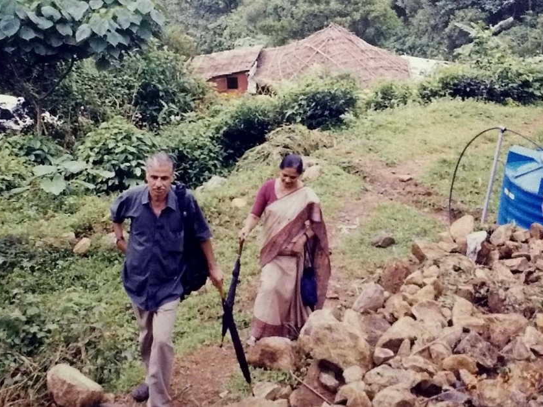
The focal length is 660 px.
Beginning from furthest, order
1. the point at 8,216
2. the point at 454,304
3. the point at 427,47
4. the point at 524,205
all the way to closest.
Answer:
the point at 427,47 > the point at 8,216 > the point at 524,205 > the point at 454,304

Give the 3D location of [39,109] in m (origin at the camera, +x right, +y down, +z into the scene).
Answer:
(-3.41, -1.39, 9.56)

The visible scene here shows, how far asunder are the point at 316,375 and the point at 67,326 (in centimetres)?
170

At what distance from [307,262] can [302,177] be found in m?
4.07

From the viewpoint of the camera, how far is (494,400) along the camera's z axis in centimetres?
321

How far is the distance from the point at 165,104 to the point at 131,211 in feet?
27.2

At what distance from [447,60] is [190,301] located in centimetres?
1807

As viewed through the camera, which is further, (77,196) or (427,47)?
(427,47)

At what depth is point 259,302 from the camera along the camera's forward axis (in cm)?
431

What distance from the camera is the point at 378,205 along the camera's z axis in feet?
24.4

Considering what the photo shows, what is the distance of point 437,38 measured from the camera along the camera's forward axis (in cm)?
2256

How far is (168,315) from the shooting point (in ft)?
11.4

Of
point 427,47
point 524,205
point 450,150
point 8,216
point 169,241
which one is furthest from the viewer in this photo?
point 427,47

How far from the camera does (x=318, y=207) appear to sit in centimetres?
407

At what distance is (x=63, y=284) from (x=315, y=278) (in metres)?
2.64

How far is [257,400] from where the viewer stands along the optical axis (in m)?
3.33

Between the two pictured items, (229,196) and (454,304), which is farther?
(229,196)

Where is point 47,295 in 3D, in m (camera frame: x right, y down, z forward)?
(-1.87, 0.77, 5.44)

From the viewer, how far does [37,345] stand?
4123mm

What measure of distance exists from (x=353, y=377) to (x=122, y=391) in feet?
4.75

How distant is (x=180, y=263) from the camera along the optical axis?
3.57 metres

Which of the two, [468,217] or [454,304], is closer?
[454,304]

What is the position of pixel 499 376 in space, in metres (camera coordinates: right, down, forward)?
(1.17, 0.89, 3.44)
